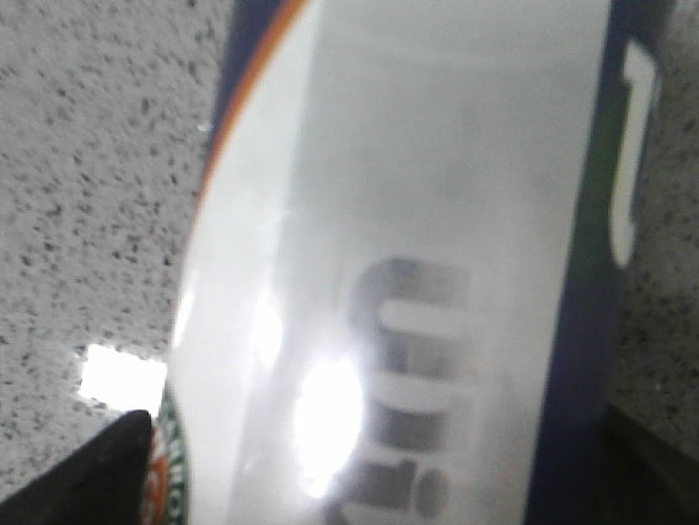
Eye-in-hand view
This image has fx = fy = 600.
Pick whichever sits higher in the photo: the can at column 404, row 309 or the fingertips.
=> the can at column 404, row 309
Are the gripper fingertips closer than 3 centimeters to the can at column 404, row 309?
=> no
